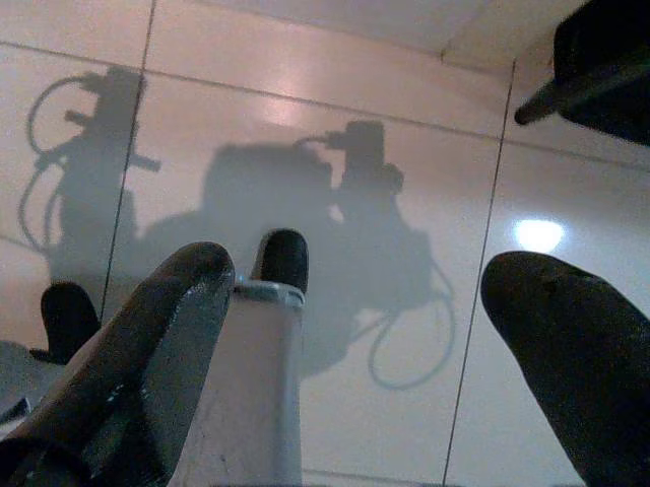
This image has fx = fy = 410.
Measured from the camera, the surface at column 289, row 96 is 61.2 centimeters away.
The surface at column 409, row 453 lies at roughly 66.3 centimeters from the camera.
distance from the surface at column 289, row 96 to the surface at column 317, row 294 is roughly 30.2 centimeters
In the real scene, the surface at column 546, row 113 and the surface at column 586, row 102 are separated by 8.4 centimeters, point to point.
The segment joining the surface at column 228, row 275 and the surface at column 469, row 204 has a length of 60.0 centimeters.
